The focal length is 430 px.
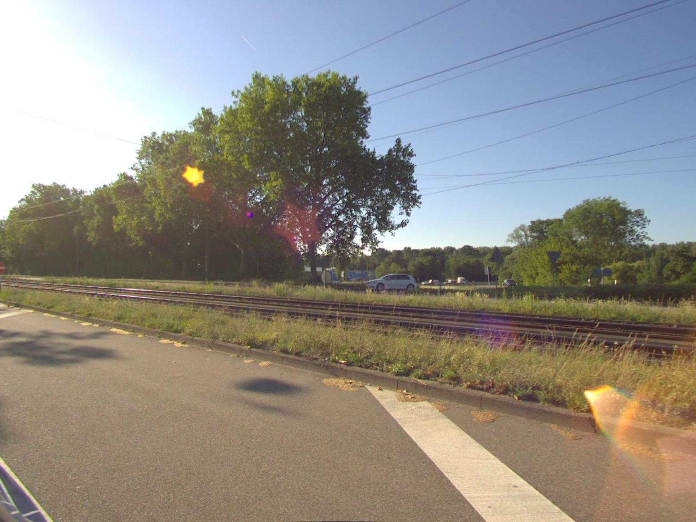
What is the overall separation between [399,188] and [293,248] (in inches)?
765

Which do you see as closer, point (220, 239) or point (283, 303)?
point (283, 303)

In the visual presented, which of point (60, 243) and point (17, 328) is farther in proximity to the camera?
point (60, 243)

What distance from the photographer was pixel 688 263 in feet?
187

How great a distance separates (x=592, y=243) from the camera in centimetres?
7775

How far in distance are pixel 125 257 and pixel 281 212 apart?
115ft

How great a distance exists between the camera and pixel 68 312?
12.9 meters

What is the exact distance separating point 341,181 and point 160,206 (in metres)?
17.8

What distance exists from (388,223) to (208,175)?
1708 centimetres

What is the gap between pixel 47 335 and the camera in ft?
31.6

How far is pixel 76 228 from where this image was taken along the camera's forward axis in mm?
72235

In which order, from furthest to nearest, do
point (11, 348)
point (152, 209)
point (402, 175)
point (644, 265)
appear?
1. point (644, 265)
2. point (152, 209)
3. point (402, 175)
4. point (11, 348)

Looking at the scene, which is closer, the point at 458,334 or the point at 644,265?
the point at 458,334

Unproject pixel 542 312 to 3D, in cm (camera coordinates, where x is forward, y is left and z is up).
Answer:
(1233, -547, -140)

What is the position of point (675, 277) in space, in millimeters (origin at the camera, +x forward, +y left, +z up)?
(58192, -43238, -2131)

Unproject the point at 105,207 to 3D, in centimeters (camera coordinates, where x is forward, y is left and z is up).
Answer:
(6535, 3702, 791)

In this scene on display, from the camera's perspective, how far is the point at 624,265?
214 feet

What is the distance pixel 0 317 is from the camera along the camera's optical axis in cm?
1328

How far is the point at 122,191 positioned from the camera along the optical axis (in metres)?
51.0

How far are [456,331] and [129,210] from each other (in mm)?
53964

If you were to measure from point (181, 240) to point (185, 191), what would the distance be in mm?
18154

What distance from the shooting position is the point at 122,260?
212ft

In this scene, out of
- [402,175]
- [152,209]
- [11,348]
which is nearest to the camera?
[11,348]
